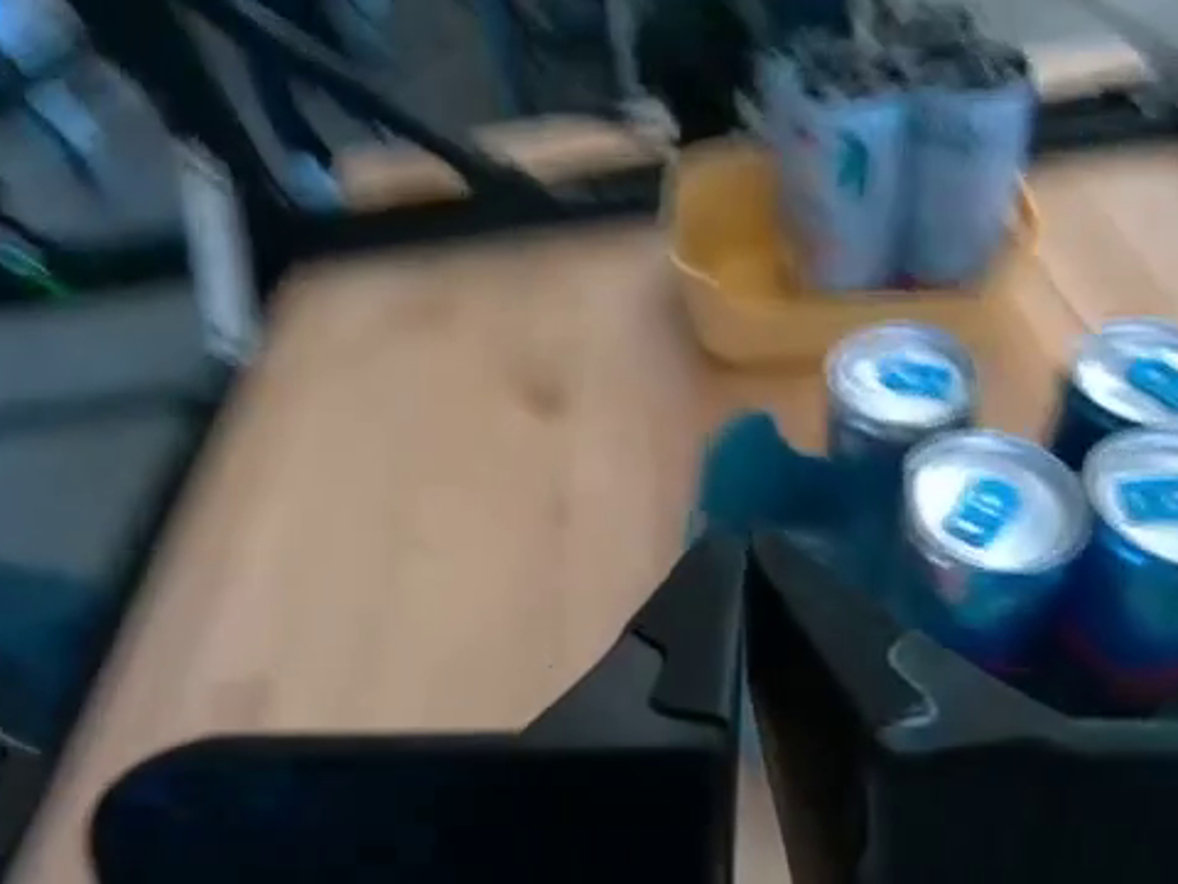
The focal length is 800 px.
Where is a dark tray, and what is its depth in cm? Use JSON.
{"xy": [771, 489], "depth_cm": 36.7}
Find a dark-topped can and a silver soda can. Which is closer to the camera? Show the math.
Dark-topped can: at (1152, 379), depth ≈ 26.3 cm
Silver soda can: at (995, 494), depth ≈ 23.8 cm
Comparison: 23.8 < 26.3
Answer: silver soda can
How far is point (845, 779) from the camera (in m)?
0.070
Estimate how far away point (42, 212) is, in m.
0.660
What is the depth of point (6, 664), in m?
0.363
